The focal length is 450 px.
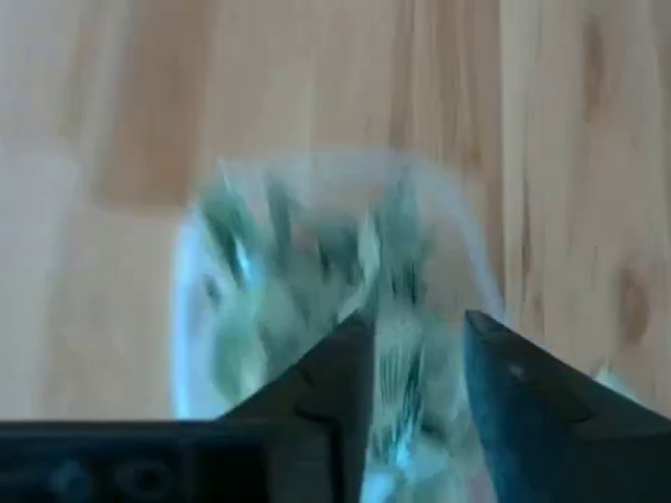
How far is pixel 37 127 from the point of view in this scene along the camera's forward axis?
179mm

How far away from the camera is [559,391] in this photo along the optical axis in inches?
2.51

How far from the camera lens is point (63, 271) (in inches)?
6.74

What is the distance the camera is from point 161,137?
7.22 inches

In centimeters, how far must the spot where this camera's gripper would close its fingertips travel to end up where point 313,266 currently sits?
7.8

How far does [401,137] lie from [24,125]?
14.4cm

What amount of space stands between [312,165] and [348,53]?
0.054 m

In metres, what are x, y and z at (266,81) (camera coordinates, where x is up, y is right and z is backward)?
(0.070, -0.028, -0.192)

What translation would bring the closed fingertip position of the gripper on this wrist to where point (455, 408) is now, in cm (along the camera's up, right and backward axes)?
(-4.3, 2.6, -7.0)

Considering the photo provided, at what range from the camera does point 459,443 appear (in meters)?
0.176

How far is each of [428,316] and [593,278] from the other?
8.2 centimetres

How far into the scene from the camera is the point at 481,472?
17.5cm

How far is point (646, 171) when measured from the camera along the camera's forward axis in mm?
207

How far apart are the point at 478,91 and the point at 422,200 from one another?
6.1cm

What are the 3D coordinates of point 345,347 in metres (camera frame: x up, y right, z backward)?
(-0.018, 0.002, -0.083)

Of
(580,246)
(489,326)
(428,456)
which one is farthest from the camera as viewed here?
(580,246)

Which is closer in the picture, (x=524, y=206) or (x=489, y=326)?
(x=489, y=326)

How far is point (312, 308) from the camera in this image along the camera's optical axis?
17.5 centimetres

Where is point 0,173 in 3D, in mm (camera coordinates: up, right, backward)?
(28, -119, -175)

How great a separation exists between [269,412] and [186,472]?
24 mm

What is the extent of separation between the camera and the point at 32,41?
0.184m

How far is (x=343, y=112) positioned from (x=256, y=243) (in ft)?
0.220

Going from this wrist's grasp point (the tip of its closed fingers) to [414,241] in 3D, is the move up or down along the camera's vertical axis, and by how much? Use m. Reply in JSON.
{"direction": "up", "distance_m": 0.024}

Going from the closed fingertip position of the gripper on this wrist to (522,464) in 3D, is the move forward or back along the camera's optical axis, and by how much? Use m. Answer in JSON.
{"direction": "back", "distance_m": 0.038}

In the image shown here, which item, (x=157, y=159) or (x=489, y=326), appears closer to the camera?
(x=489, y=326)

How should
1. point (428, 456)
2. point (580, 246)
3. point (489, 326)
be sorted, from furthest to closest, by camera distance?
point (580, 246), point (428, 456), point (489, 326)
